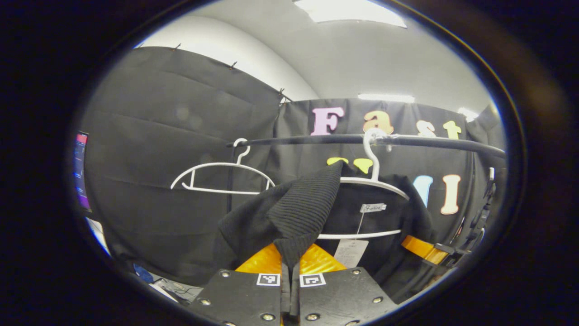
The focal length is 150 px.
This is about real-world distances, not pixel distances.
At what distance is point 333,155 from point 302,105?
2.125 feet

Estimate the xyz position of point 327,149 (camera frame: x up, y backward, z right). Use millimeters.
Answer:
(131, -1060, 293)

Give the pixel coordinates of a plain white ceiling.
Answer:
[362,54]

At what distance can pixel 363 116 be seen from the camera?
3.228 ft

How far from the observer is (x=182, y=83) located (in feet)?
2.077

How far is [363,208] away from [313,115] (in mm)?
1154

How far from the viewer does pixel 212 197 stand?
878mm

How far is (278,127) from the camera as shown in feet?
4.282

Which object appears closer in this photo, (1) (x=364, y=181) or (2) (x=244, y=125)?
(1) (x=364, y=181)

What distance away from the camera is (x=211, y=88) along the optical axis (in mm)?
818

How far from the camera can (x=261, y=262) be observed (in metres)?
0.081

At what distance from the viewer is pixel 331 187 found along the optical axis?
6.28 inches

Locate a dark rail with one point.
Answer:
(429, 141)

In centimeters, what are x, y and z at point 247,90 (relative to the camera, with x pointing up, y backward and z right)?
(72.7, -106.5, -35.7)

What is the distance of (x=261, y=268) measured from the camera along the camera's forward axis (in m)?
0.073

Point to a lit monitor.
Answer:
(81, 172)

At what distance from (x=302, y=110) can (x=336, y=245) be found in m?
1.283

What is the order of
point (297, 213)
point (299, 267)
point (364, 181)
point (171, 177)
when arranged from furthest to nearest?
point (171, 177), point (364, 181), point (297, 213), point (299, 267)

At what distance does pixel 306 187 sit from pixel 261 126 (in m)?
1.139

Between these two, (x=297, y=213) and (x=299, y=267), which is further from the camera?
(x=297, y=213)
